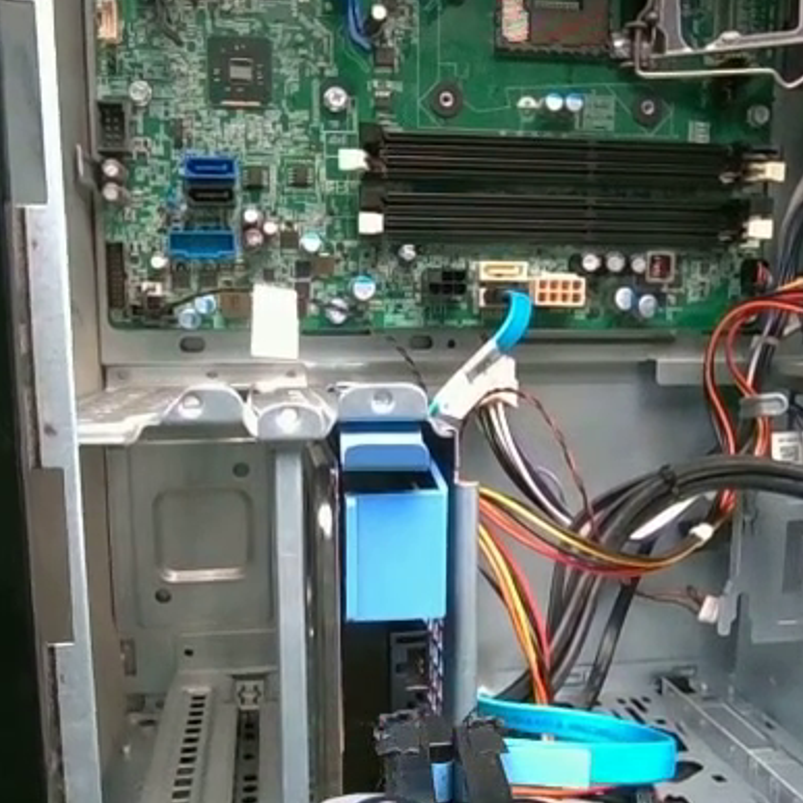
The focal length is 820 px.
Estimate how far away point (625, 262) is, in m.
0.303
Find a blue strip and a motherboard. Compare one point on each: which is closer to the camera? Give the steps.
Blue strip: at (631, 756), depth ~ 17.9 cm
Motherboard: at (405, 135), depth ~ 28.3 cm
Depths: 17.9 < 28.3
Closer: blue strip
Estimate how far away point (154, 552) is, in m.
0.314
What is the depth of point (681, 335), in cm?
32.5
